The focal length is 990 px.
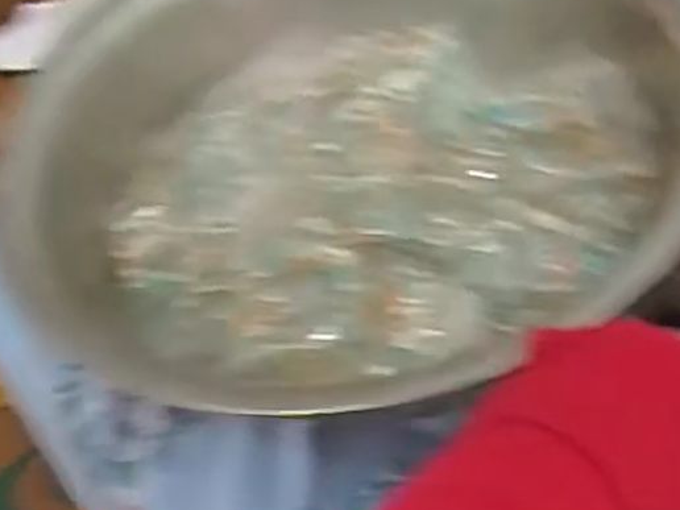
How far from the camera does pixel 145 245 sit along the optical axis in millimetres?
530

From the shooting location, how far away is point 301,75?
585 mm

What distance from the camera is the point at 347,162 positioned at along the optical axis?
20.40 inches

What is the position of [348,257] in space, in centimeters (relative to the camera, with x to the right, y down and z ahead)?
(0.5, 0.2, 48.1)

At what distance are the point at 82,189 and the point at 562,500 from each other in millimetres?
341

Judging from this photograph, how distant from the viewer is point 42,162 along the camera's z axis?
19.86 inches

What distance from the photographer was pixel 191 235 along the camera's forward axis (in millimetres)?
516

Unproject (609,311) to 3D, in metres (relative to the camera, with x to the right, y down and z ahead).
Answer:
(0.103, 0.021, 0.371)

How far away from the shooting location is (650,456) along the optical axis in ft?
0.98

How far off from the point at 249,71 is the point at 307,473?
0.24 metres

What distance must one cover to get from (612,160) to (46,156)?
0.27 meters

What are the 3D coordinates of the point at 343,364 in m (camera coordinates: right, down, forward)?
(0.002, 0.049, 0.447)

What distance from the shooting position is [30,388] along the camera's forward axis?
55.0 centimetres

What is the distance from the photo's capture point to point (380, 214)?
497mm

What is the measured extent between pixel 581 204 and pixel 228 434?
0.20 meters

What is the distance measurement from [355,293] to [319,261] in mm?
27

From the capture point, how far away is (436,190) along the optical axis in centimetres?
49.8

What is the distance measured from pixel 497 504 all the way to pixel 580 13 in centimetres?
37.7
